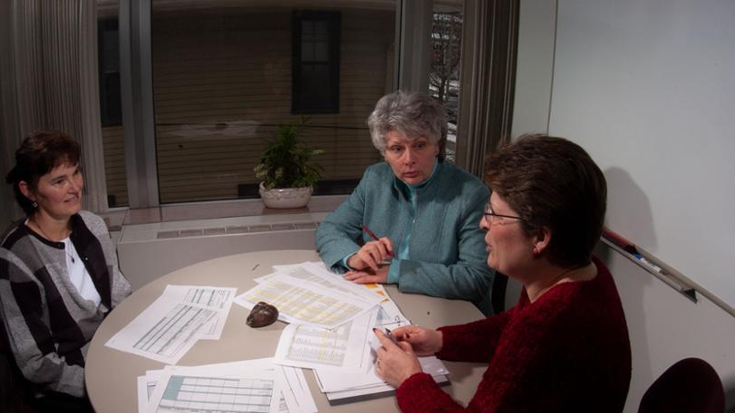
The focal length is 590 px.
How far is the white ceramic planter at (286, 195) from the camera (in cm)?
322.1
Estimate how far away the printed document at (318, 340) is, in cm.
156.0
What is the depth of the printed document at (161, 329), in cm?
166.7
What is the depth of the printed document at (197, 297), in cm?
189.5
